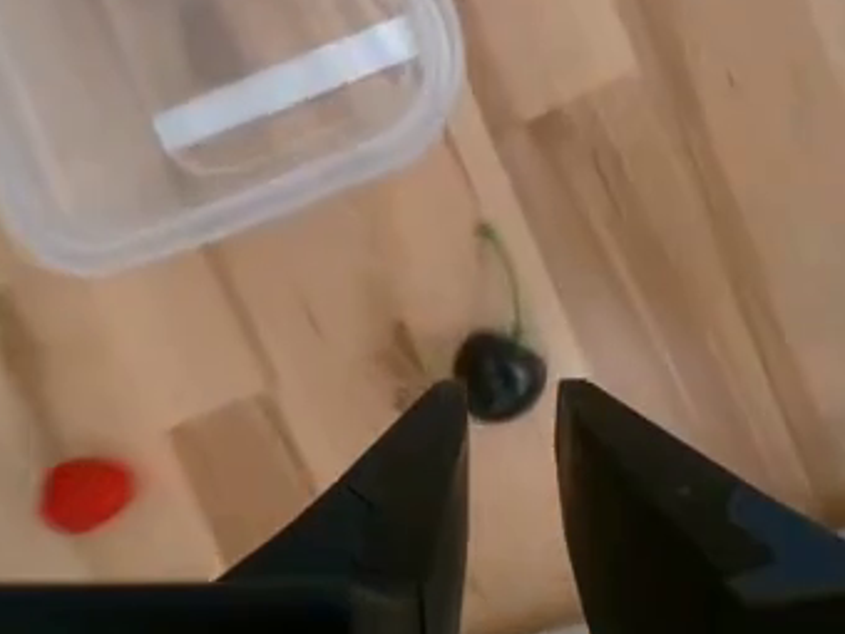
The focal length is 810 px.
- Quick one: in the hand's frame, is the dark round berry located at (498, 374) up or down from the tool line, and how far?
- down by 4.8 cm
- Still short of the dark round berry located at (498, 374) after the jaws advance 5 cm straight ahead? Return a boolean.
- true
